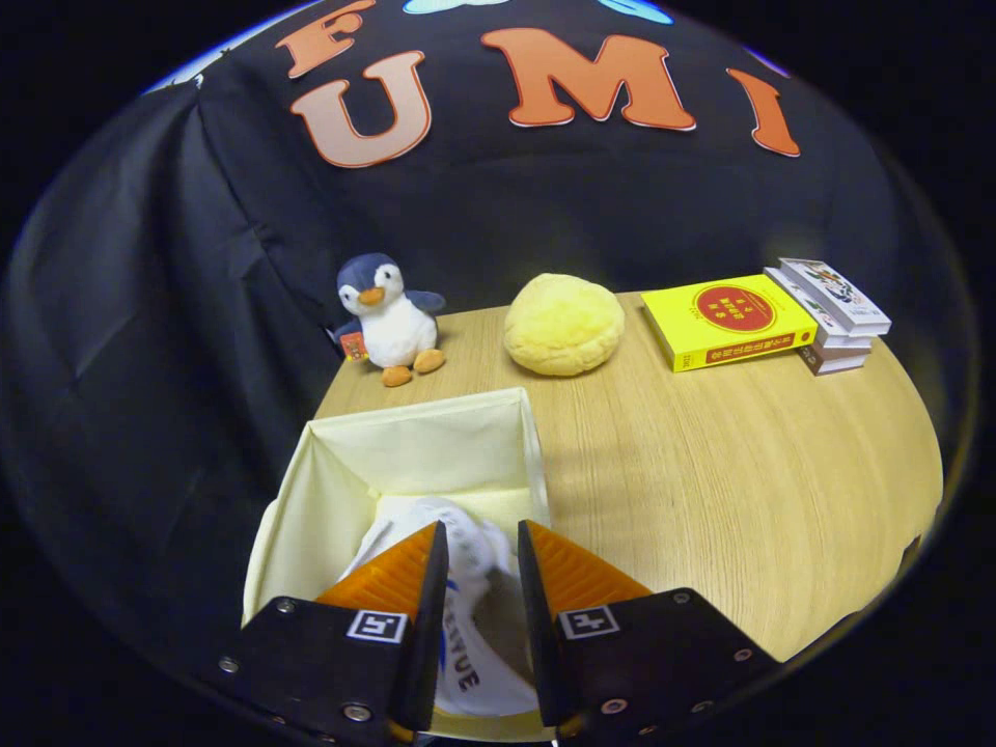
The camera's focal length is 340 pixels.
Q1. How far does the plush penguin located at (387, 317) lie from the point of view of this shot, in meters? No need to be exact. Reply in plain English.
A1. Looking through the camera, the plush penguin located at (387, 317) is about 0.47 m away.

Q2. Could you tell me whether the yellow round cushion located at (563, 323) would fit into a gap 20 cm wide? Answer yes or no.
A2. yes

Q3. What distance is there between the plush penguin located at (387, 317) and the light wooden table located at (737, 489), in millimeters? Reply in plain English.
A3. The light wooden table located at (737, 489) lies at a distance from the plush penguin located at (387, 317) of about 512 mm.

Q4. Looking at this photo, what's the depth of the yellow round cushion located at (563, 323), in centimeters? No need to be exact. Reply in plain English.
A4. In camera coordinates, the yellow round cushion located at (563, 323) has a depth of 39 cm.

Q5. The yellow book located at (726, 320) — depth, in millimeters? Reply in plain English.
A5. The yellow book located at (726, 320) is at a depth of 387 mm.

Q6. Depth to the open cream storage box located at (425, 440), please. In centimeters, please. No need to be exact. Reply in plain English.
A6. Relative to the camera, the open cream storage box located at (425, 440) sits at a depth of 27 cm.

